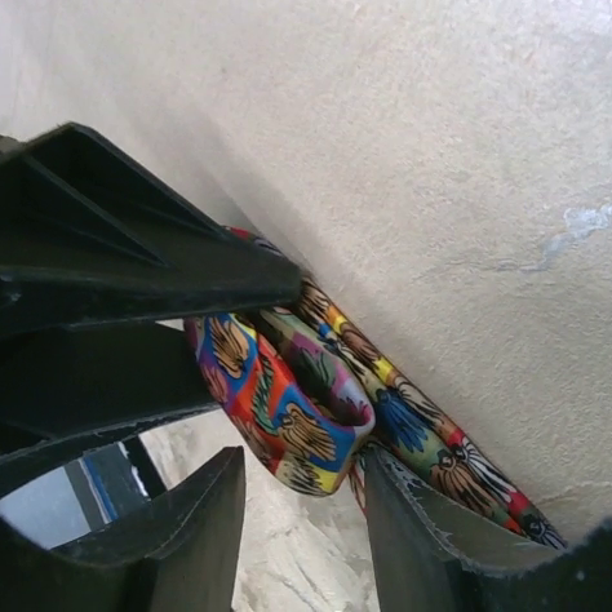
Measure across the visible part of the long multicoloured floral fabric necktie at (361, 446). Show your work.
Actual span ≈ 3.9 cm
Edges: (313, 495), (418, 390)
Span in pixels = √((418 − 313)² + (495 − 390)²) = 148 px
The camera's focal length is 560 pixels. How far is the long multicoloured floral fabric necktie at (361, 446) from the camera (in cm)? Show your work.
Distance from the camera = focal length × actual span ÷ span in pixels = 560 × 3.9 ÷ 148 = 14.8 cm
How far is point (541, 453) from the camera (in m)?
0.123
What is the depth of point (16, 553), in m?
0.040
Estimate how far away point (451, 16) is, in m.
0.119
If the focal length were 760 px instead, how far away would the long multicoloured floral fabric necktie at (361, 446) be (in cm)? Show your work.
Distance from the camera = focal length × actual span ÷ span in pixels = 760 × 3.9 ÷ 148 = 20.0 cm
